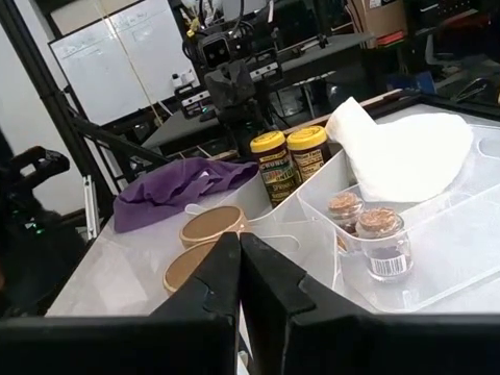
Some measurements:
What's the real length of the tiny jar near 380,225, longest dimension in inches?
2.7 inches

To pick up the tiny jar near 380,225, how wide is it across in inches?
1.6 inches

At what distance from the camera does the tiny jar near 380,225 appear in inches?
11.4 inches

